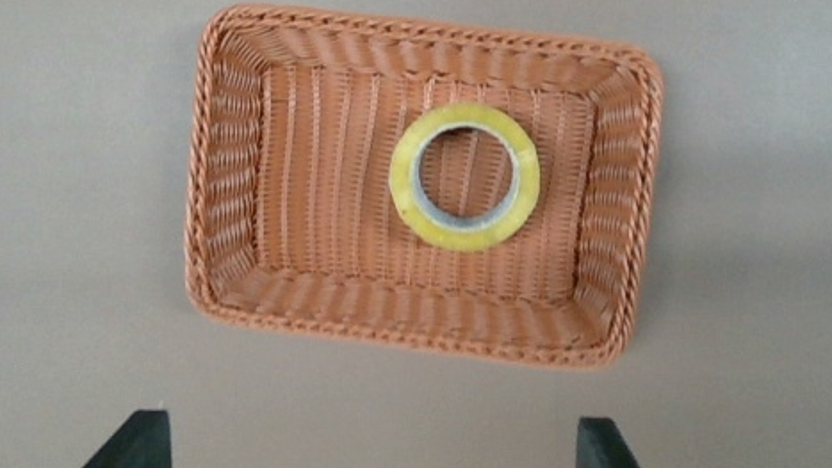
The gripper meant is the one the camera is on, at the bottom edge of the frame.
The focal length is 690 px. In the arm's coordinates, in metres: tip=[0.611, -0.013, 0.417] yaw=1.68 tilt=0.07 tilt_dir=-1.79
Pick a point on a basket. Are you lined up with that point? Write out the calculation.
Basket: at (225, 187)
Spot straight below the gripper: (437, 240)
Offset right in the picture ~ -0.168 m
Offset up in the picture ~ 0.044 m
Picture right, in the arm's axes = (cos(yaw), sin(yaw)) = (cos(1.68), sin(1.68)) = (-0.109, 0.994)
Picture up, in the arm's axes = (-sin(yaw), cos(yaw)) = (-0.994, -0.109)
Move = offset right * picture right + offset up * picture up = -0.168 * (-0.109, 0.994) + 0.044 * (-0.994, -0.109) = (-0.025, -0.172) m
Goal = tip + move = (0.611, -0.013) + (-0.025, -0.172) = (0.586, -0.185) m
Distance to move = sqrt((-0.025)**2 + (-0.172)**2) = 0.174 m
Lined up (within 0.02 m)? 0.174 >= 0.02, so no
